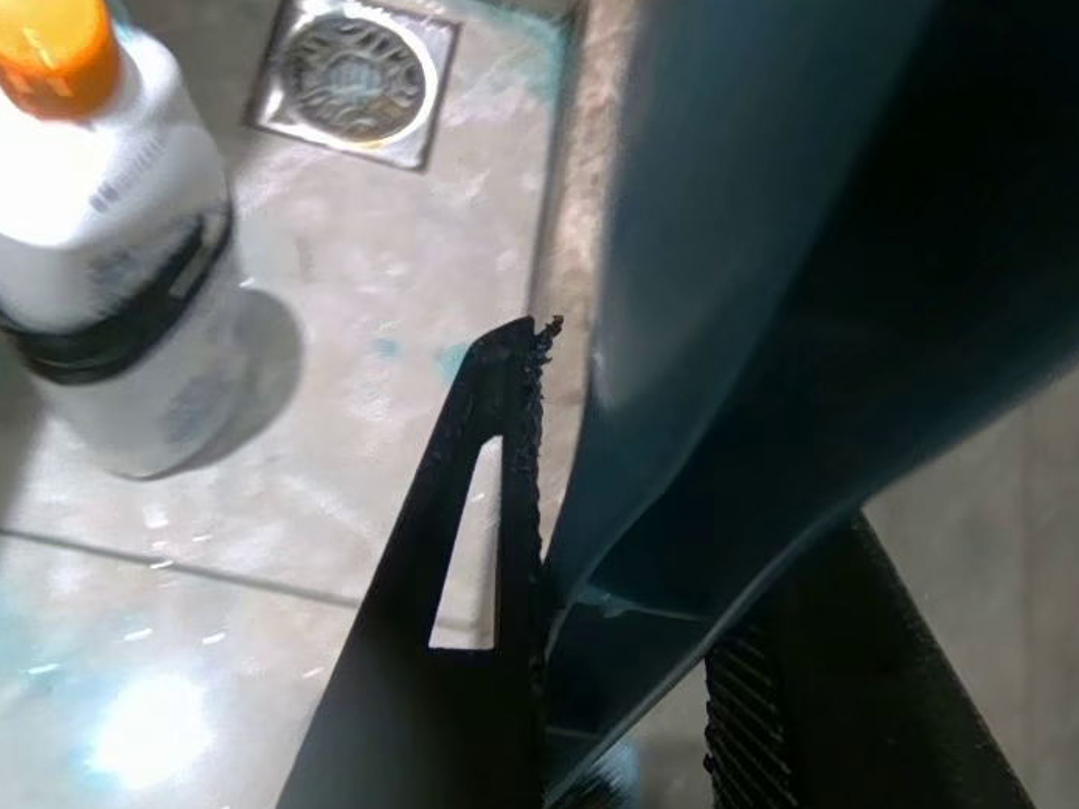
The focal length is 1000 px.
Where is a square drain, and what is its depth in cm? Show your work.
Pixel: (353, 75)
Endpoints: (269, 52), (438, 99)
Apparent size = √((438 - 269)² + (99 - 52)²) = 175 px
Actual size ≈ 10.1 cm
Distance = focal length · actual size / apparent size = 1000 · 10.1 / 175 = 57.7 cm
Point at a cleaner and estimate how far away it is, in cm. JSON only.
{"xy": [76, 156], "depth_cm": 28.0}
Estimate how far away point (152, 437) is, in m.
0.43
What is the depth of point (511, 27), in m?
0.62
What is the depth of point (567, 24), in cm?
61.8
